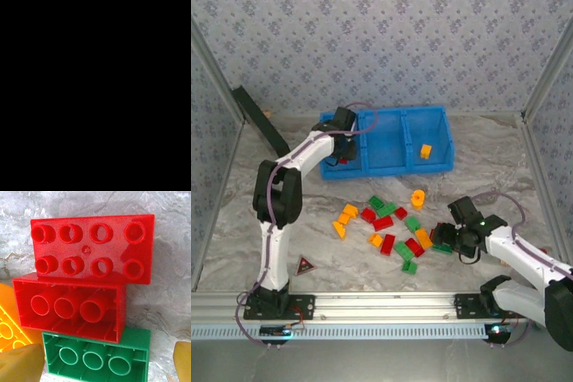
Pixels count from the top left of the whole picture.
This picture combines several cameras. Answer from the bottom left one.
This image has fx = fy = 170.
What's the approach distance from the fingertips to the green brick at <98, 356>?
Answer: 7 mm
